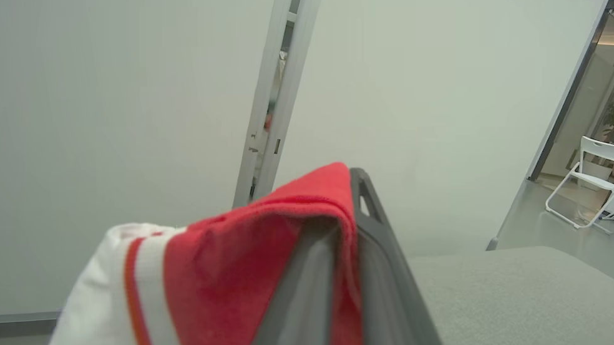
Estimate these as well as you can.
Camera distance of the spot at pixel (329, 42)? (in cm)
About 63.8 centimeters.
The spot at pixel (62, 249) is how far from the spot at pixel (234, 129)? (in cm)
About 40.4 centimeters.
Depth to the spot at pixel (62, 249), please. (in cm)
About 63.6 centimeters.
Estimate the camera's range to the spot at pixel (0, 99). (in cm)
About 49.9 centimeters.
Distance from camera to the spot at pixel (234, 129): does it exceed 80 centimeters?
No.
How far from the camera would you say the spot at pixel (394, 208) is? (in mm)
About 918 millimeters.
